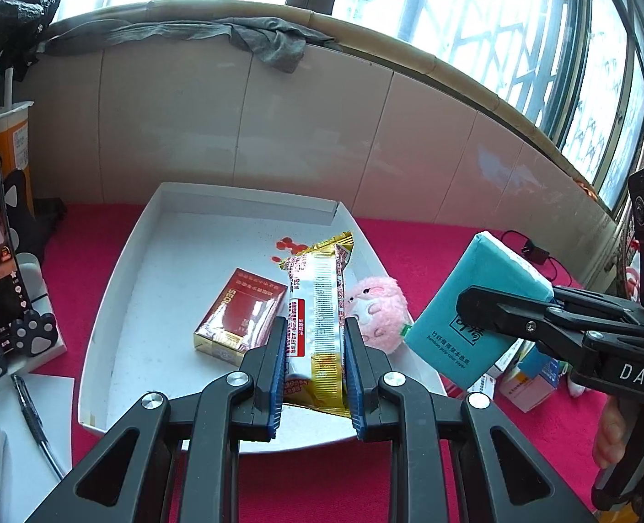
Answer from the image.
| the spot at pixel (501, 370) range from camera (cm) | 21.2 |
| the spot at pixel (138, 425) range from camera (cm) | 5.3 |
| camera depth of the spot at pixel (303, 401) (cm) | 9.8 |
| measured depth of the spot at pixel (517, 146) (cm) | 49.1 |
